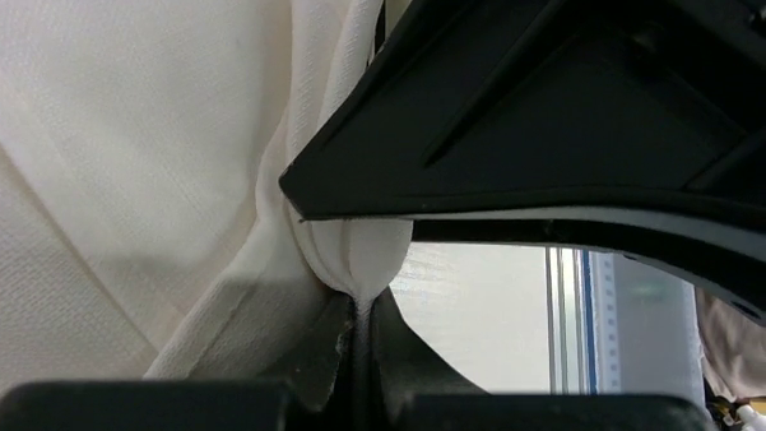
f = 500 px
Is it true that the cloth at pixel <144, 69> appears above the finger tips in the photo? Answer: Yes
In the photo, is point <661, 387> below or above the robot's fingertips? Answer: Below
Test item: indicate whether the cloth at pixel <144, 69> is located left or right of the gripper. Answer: Left
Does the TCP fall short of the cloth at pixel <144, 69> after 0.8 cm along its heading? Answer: Yes
